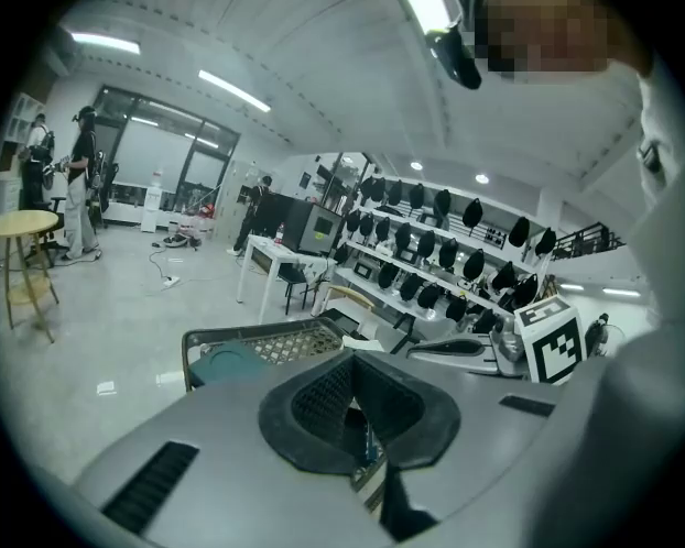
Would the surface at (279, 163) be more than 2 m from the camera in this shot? yes
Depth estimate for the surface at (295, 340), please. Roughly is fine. 0.6 m
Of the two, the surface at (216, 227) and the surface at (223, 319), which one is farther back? the surface at (216, 227)
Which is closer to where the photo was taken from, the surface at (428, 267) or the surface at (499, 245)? the surface at (428, 267)
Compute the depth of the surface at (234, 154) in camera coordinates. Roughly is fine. 2.9 m
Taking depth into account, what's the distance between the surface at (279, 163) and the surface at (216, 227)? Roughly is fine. 2.3 m
